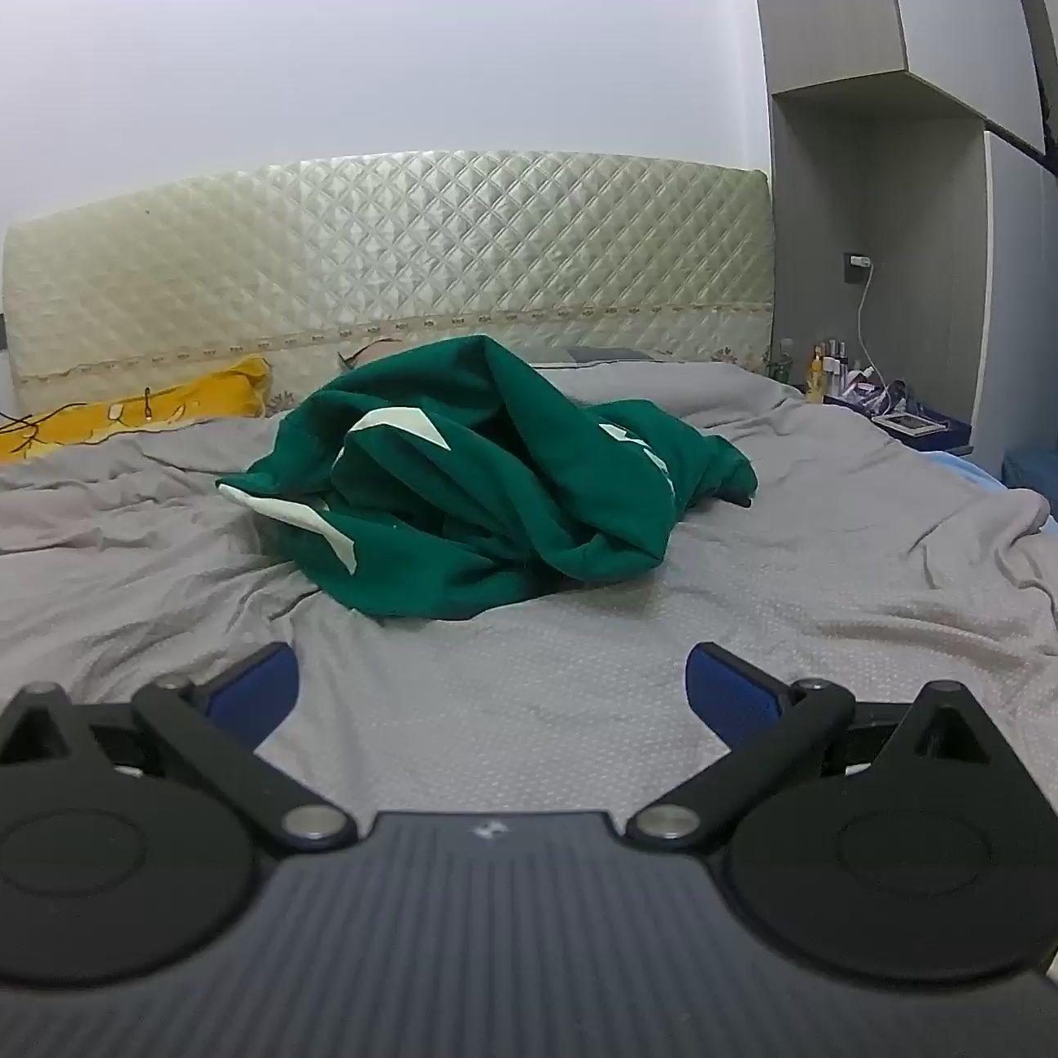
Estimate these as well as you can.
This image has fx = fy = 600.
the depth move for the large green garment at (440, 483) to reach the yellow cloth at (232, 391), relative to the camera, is farther
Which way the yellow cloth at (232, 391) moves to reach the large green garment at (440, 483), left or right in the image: right.
